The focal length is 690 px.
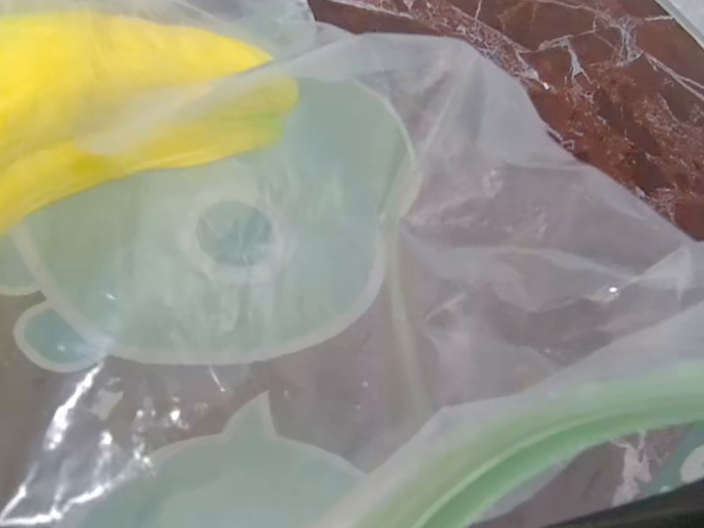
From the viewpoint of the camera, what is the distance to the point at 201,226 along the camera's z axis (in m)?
0.239

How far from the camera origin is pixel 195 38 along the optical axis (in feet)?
0.803

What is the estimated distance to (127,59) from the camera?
228mm

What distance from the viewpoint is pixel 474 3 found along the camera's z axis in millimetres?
398

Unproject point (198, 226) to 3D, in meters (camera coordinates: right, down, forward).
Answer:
(-0.053, -0.011, 0.238)

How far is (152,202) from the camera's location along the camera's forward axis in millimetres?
234

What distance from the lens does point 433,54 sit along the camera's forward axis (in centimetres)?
35.0

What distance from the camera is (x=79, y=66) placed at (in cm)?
21.8

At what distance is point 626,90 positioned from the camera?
15.70 inches

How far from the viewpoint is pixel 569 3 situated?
427mm
